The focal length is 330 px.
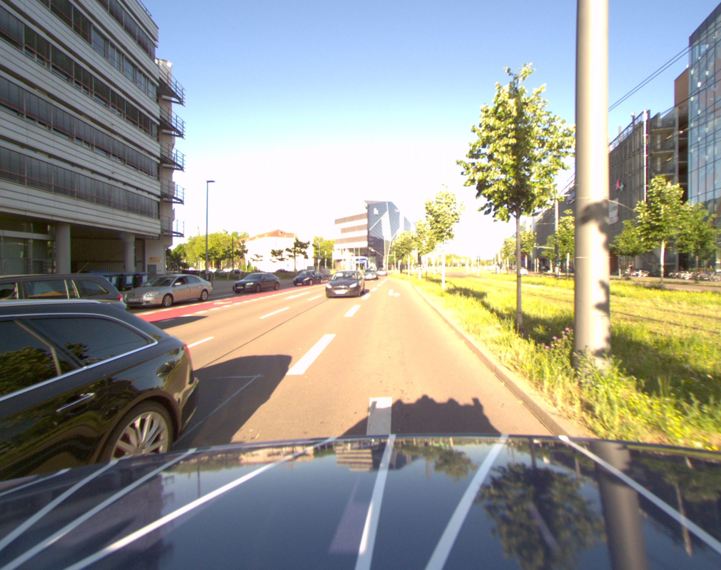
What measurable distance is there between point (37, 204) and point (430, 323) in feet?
69.5

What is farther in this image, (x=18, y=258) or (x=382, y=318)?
(x=18, y=258)

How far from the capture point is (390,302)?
15532 mm

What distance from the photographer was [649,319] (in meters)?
9.95

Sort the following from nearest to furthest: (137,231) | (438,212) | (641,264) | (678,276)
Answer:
(438,212) → (137,231) → (678,276) → (641,264)

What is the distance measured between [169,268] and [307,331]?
29.7 metres

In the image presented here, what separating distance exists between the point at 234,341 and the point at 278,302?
8871 millimetres

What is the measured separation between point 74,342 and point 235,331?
769 cm

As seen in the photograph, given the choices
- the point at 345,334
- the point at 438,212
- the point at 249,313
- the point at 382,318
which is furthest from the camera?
the point at 438,212

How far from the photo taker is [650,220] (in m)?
17.1

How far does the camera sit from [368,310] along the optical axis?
13020mm

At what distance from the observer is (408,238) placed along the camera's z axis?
1624 inches

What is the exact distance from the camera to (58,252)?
21.0 metres

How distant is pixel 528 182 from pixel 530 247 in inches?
1360

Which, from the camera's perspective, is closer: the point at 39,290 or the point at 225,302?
the point at 39,290

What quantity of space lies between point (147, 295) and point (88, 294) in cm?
787

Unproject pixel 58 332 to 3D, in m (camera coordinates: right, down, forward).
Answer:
(-1.90, 0.29, 2.35)

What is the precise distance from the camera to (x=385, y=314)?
11831mm

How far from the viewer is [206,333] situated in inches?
381

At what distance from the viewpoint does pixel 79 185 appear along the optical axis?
21.4 m

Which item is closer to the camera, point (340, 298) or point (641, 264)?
point (340, 298)

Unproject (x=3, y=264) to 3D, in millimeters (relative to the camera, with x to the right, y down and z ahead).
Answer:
(-17474, -1059, 18359)

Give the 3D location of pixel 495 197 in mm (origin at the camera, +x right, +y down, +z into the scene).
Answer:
(3029, -1943, 7020)
